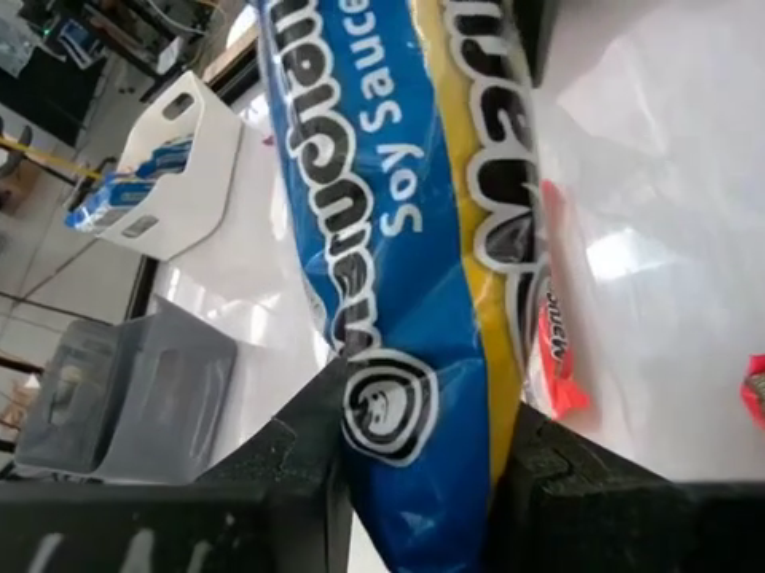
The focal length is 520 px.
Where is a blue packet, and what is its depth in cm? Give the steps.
Location: (396, 239)
Edges: (309, 297), (545, 251)
Size in pixels = √((545 − 309)² + (297 − 251)²) = 240 px
True size ≈ 3.0 cm
Distance = focal length × true size / size in pixels = 520 × 3.0 / 240 = 6.5 cm
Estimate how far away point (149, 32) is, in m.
4.036
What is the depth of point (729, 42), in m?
0.253
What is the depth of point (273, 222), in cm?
49.2
